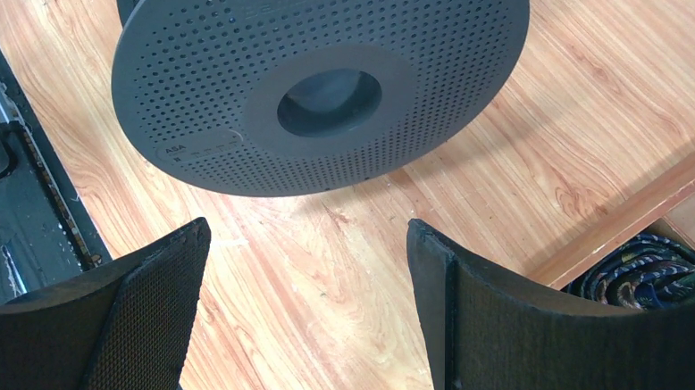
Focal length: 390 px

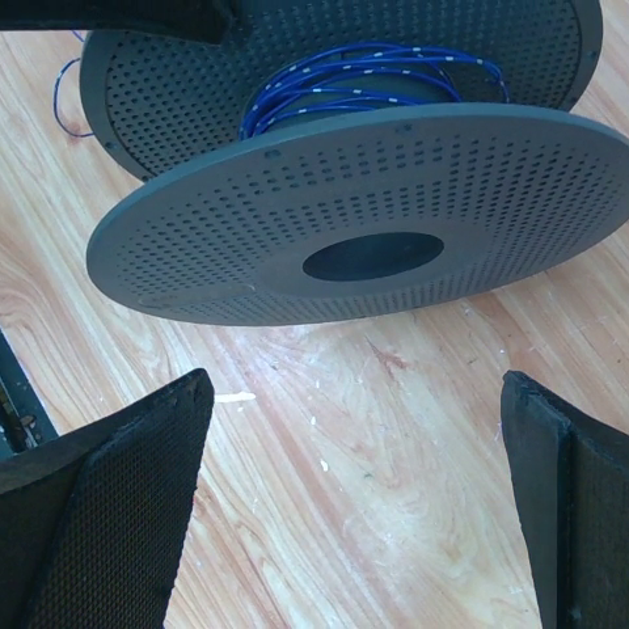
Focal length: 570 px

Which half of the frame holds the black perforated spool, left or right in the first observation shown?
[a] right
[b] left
[b] left
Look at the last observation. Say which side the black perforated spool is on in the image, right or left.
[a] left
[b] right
[b] right
